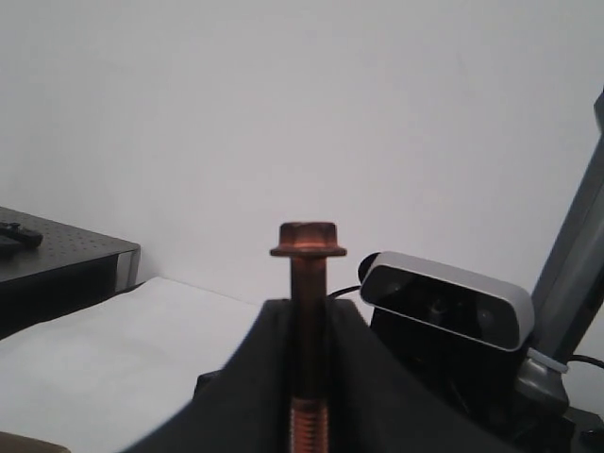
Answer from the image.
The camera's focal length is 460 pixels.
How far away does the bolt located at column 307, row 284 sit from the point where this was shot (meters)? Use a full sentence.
From the lens, the bolt located at column 307, row 284 is about 0.119 meters away.
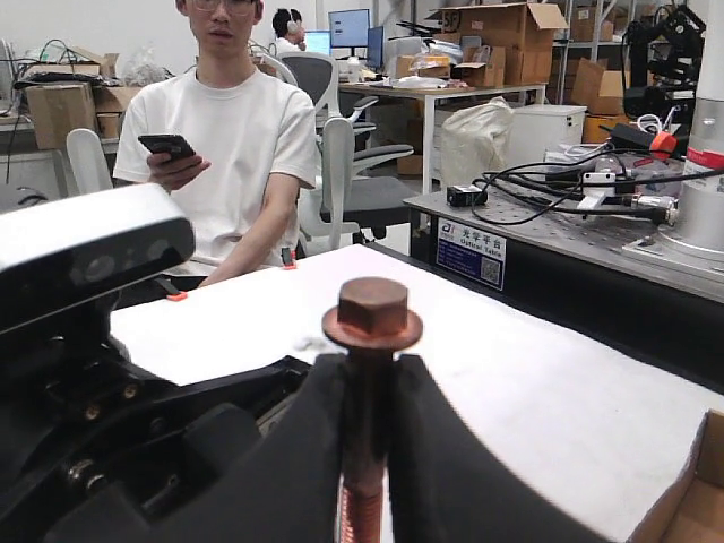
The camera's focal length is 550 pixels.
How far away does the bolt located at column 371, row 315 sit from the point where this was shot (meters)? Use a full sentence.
From the lens, the bolt located at column 371, row 315 is about 0.094 meters away.
